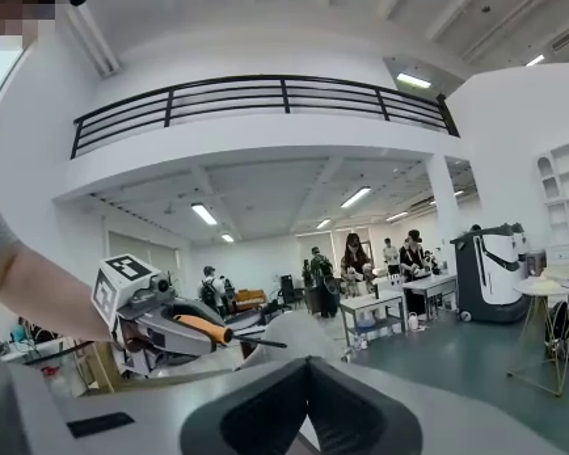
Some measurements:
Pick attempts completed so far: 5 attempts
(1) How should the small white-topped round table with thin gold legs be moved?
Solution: Clear the top first, then lift it by its frame and keep it level.
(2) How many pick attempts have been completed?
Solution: 5 attempts
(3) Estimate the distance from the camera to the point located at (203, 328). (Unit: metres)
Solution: 0.21
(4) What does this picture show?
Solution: A wide-angle view of a bright white room with a curved balcony, where several people stand near tables in the background and an arm and gripper equipment are in the foreground.
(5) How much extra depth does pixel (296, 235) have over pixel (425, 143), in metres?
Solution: 3.49
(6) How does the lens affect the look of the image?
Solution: Strong wide-angle distortion, with straight lines curving.
